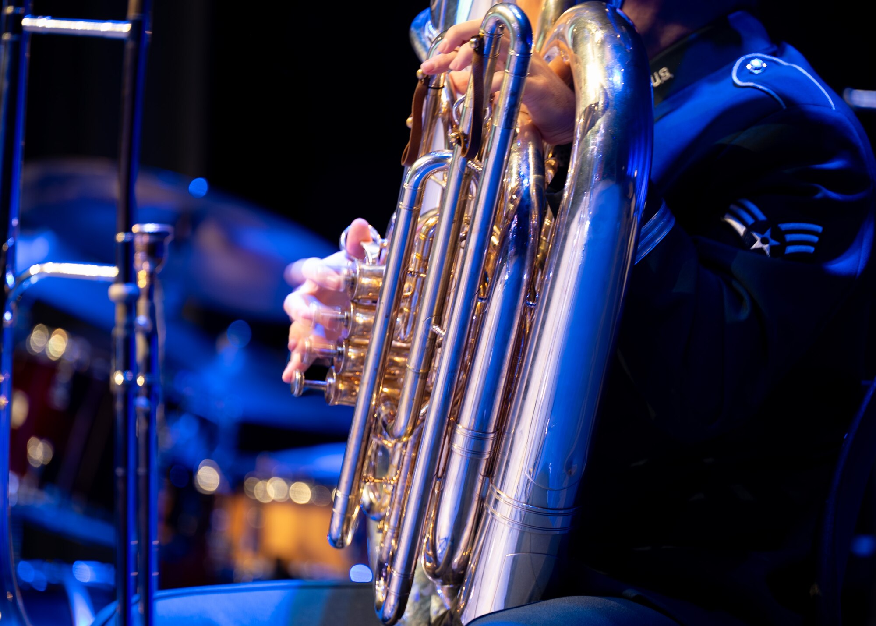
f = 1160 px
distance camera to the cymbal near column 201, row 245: 1.74m
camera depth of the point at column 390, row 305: 0.75m
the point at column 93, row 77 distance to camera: 2.26m
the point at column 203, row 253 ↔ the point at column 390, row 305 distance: 1.07m
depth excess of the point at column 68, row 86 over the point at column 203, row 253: 0.50m
